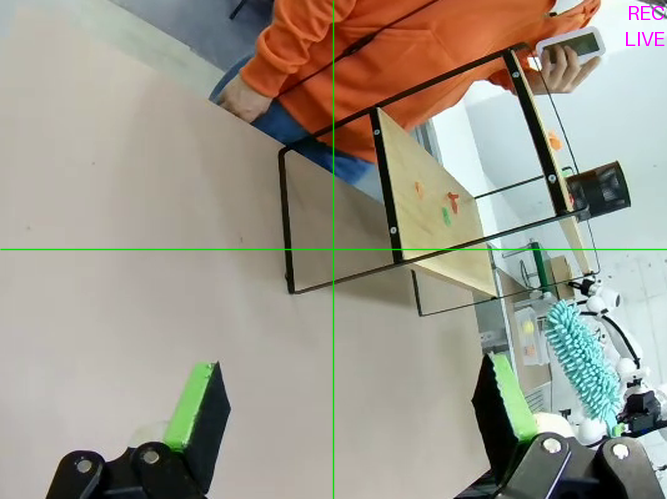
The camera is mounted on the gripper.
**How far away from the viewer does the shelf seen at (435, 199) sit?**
Its depth is about 62.7 cm.

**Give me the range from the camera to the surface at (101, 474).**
Close to 8.6 cm.

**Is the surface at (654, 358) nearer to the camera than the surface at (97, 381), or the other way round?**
Looks like the surface at (97, 381).

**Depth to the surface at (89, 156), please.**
37.5 cm or so.

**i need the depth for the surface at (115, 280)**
Somewhere near 36.5 cm.

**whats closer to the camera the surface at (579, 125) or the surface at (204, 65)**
The closer one is the surface at (204, 65).

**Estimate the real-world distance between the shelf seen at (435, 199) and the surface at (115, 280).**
They're about 43.8 cm apart.

